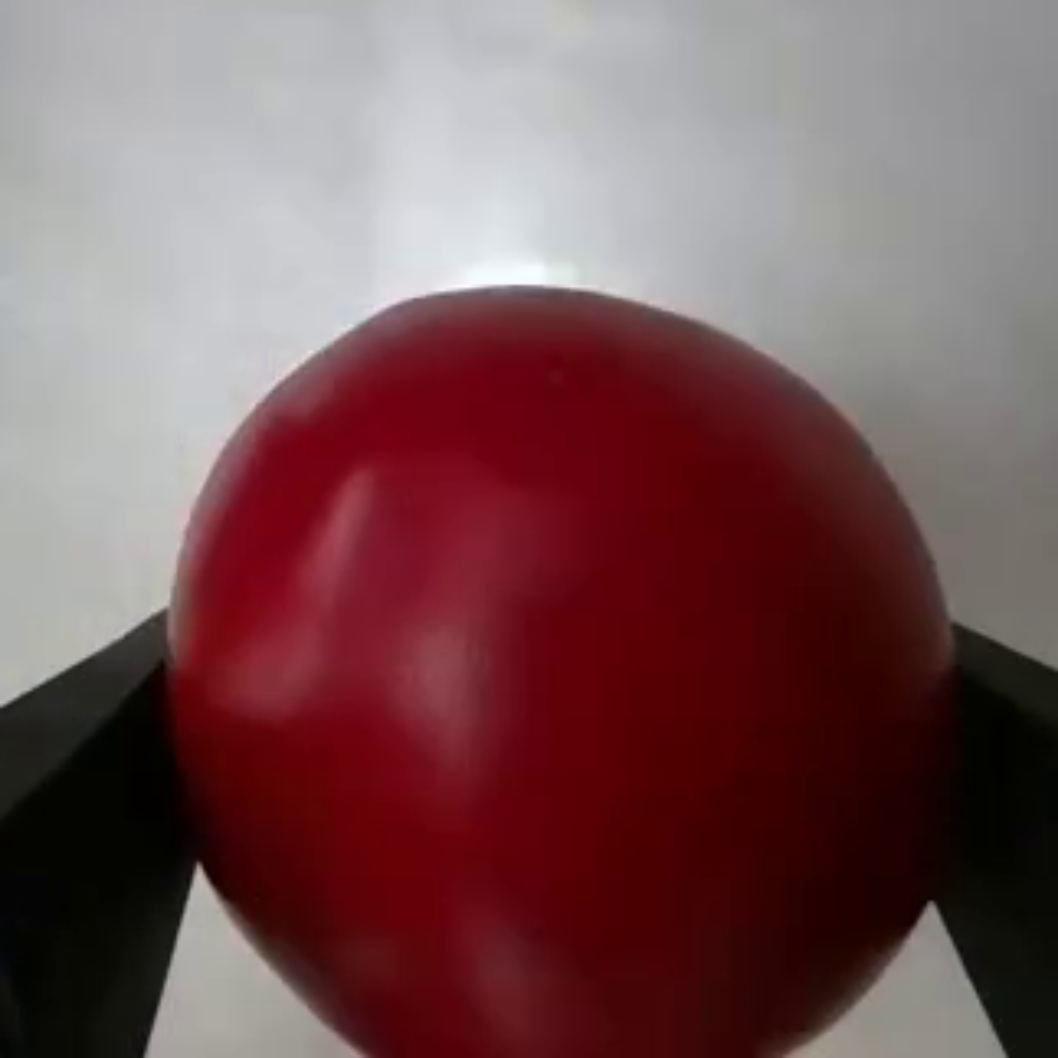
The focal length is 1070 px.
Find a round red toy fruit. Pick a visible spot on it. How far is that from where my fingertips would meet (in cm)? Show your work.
Where the fingertips would meet: at (548, 664), depth ≈ 11.0 cm
Round red toy fruit: at (558, 627), depth ≈ 6.5 cm
Forward = object depth - fingertip depth = 6.5 - 11.0 = -4.5 cm
Right of the fingertips ≈ -0.3 cm
Down from the fingertips ≈ -1.0 cm
Distance = sqrt(forward^2 + right^2 + down^2) = sqrt((-4.5)^2 + (-0.3)^2 + (-1.0)^2) = 4.6 cm
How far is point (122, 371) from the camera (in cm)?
21.8
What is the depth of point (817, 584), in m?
0.068
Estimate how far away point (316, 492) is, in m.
0.072
